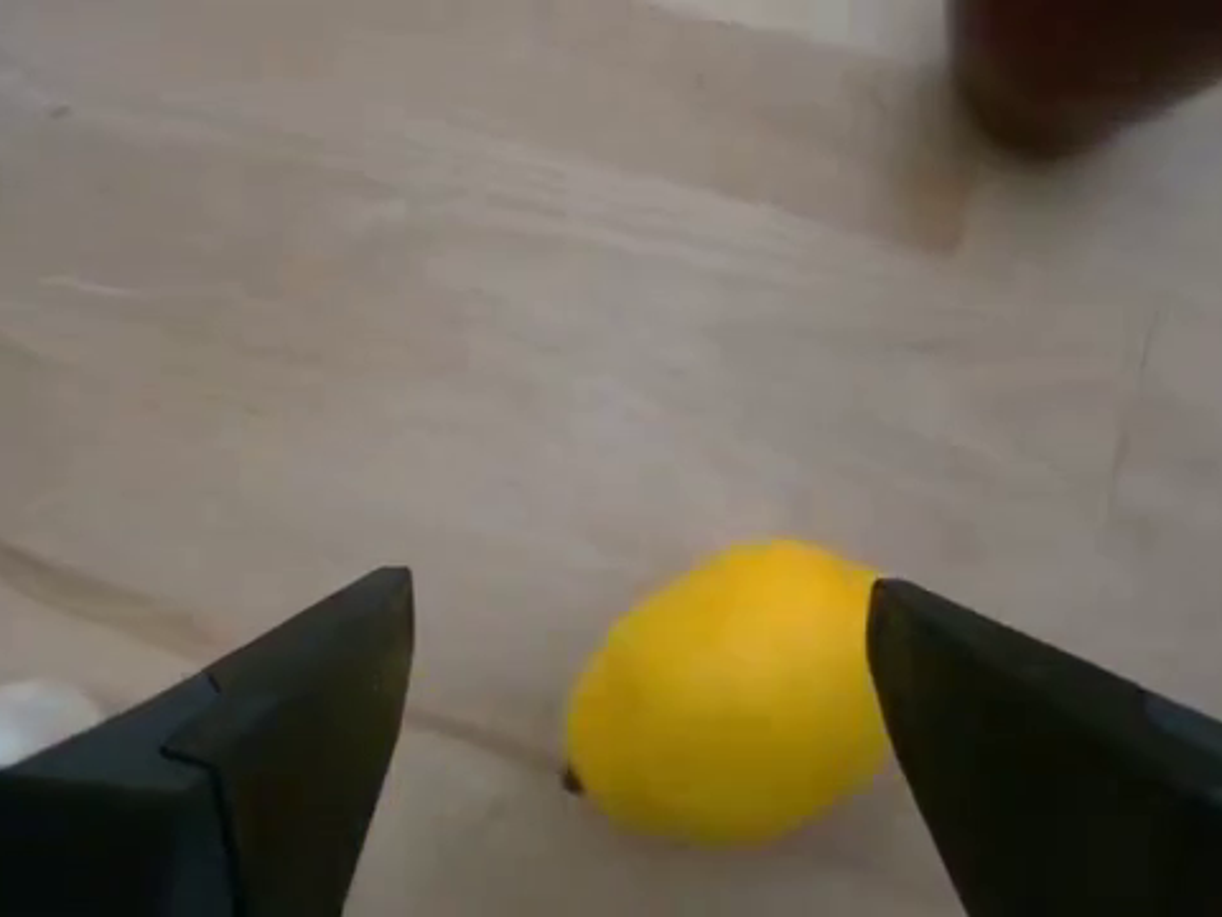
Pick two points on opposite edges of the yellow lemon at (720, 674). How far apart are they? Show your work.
True size ≈ 5.1 cm
Endpoints: (711, 558), (733, 843)
Apparent size = √((733 - 711)² + (843 - 558)²) = 286 px
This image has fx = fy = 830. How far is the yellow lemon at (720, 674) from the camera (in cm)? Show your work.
Depth = focal length × true size / apparent size = 830 × 5.1 / 286 = 14.8 cm
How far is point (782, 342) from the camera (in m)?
0.20
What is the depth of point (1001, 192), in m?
0.20
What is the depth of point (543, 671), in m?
0.19
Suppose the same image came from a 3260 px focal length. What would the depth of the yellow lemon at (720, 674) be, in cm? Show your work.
Depth = focal length × true size / apparent size = 3260 × 5.1 / 286 = 58.1 cm
